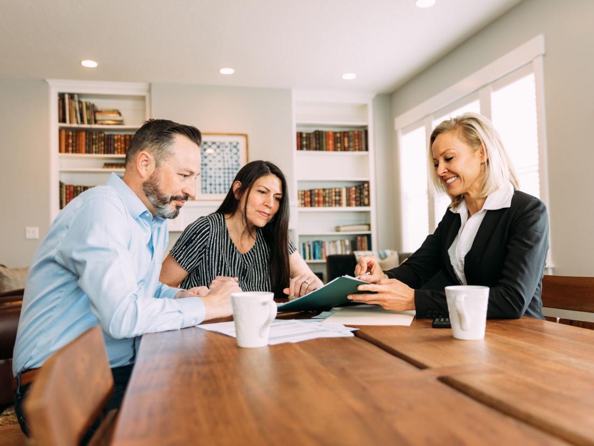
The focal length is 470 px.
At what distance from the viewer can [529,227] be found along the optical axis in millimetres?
1347

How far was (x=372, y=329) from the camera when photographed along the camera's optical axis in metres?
1.06

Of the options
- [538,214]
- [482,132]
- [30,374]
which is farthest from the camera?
[482,132]

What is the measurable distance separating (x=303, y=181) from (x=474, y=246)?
4151 mm

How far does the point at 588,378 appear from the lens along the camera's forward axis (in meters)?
0.65

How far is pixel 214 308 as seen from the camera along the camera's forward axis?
1.22m

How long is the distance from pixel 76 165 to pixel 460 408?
5.51m

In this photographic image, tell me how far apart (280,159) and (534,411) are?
16.4 feet

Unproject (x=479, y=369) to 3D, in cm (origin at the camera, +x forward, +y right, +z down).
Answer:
(71, 27, 22)

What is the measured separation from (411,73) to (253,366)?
477 cm

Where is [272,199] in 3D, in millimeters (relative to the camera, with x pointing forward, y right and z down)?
(2174, -112, -107)

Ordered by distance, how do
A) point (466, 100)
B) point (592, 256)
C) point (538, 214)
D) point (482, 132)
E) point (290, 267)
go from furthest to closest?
1. point (466, 100)
2. point (592, 256)
3. point (290, 267)
4. point (482, 132)
5. point (538, 214)

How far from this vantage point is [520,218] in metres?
1.40

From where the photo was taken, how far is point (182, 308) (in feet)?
3.82

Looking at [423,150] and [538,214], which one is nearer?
[538,214]

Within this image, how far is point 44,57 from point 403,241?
4.09m

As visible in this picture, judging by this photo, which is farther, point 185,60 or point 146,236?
point 185,60

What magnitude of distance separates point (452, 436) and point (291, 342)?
496 millimetres

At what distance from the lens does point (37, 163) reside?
5.00m

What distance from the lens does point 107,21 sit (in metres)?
3.66

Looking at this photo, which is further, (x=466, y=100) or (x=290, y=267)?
(x=466, y=100)

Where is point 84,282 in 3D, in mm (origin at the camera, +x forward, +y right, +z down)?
(1067, -475, 133)

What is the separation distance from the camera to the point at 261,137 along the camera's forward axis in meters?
5.38
